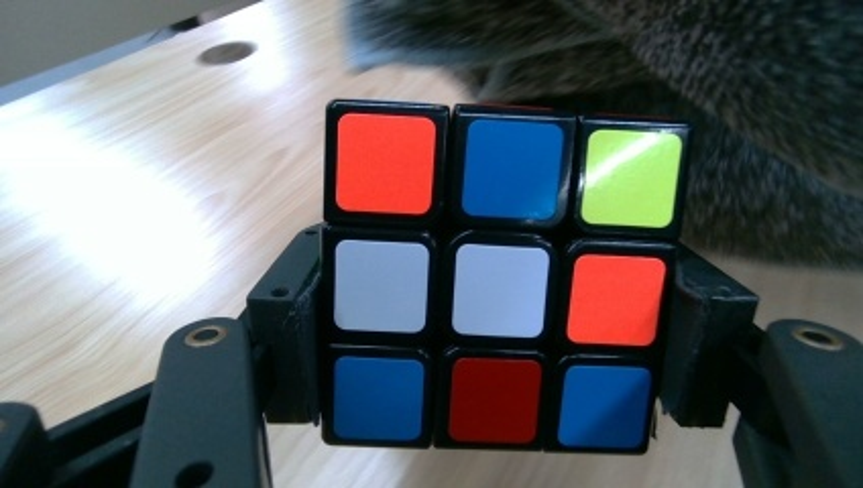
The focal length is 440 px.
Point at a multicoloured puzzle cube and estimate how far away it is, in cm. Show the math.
Location: (501, 208)
Edges: (324, 271), (667, 286)
Size in the image = √((667 - 324)² + (286 - 271)²) = 343 px
Physical size ≈ 6.2 cm
Depth = focal length · physical size / size in the image = 440 · 6.2 / 343 = 8.0 cm
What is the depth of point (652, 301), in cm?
7.9
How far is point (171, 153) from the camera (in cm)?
27.2
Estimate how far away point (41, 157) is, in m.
0.28
